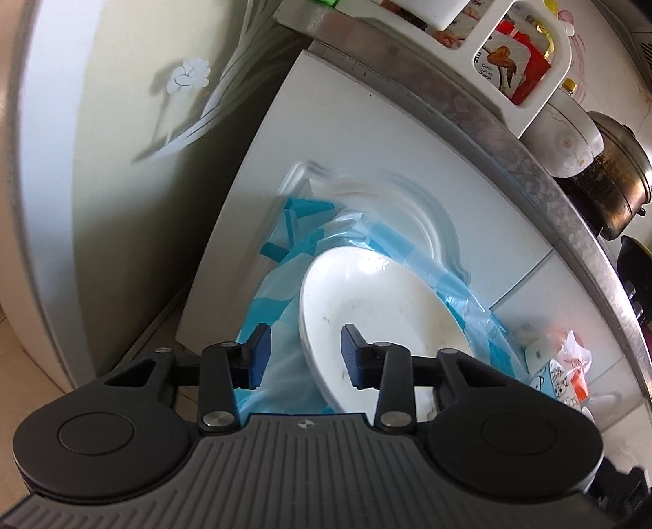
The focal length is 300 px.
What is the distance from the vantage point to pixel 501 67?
8.06 inches

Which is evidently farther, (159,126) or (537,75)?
(159,126)

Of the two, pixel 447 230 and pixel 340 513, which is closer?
pixel 340 513

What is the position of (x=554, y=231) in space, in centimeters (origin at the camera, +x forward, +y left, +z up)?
(30.7, -32.6, 3.4)

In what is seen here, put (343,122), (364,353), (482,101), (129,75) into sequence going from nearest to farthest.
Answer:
(364,353)
(129,75)
(482,101)
(343,122)

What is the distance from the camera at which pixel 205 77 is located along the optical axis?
0.959 ft

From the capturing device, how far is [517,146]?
0.25 m

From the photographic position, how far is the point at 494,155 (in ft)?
0.92

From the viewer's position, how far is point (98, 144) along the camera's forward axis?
0.19 meters

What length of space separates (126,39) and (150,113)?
0.395ft

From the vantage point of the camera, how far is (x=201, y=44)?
0.24 m

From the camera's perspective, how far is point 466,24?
0.19 m

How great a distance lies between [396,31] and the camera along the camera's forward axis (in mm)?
230

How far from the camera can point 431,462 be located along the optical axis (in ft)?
0.15

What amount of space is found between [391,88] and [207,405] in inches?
13.28

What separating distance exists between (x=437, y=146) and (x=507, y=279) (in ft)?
0.74

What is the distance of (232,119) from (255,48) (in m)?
0.12

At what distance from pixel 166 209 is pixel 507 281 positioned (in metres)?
0.52

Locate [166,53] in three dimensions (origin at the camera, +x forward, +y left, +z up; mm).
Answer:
(212, 134, 190)

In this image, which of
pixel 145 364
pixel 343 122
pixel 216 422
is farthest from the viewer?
pixel 343 122

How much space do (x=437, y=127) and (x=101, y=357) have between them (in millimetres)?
587

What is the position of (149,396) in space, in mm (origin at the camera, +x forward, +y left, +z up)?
(62, 40, -35)

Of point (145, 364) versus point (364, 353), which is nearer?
point (145, 364)
